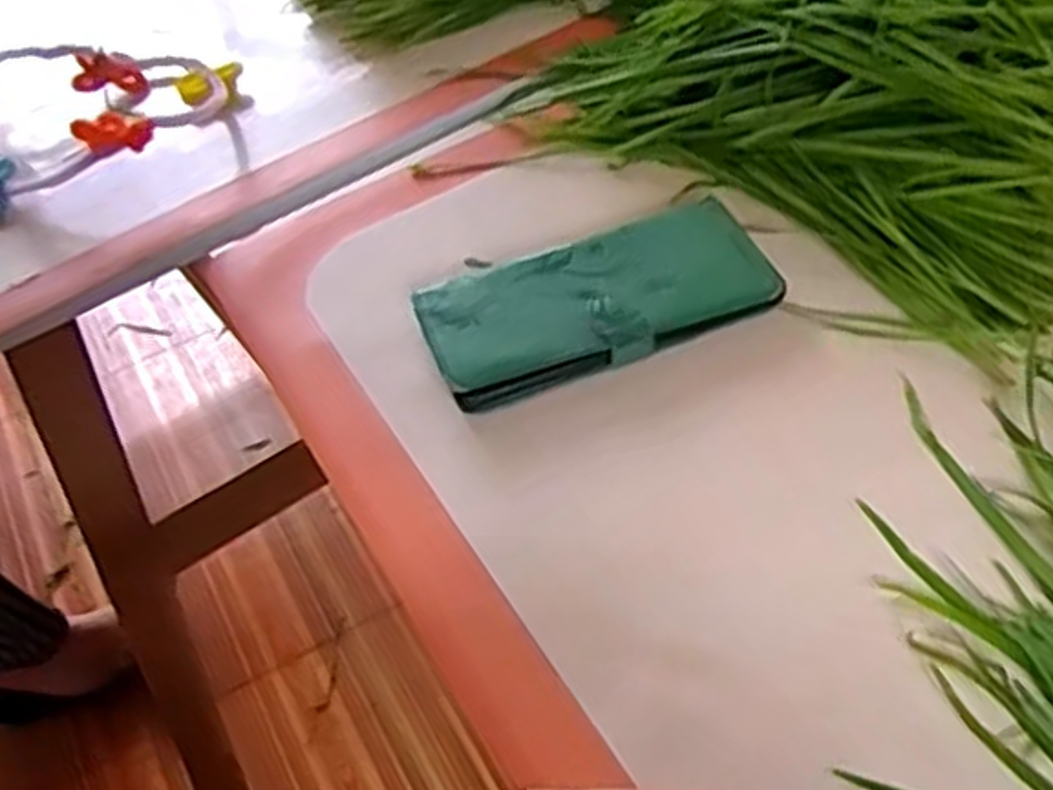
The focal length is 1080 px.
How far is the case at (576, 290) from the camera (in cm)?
50.7
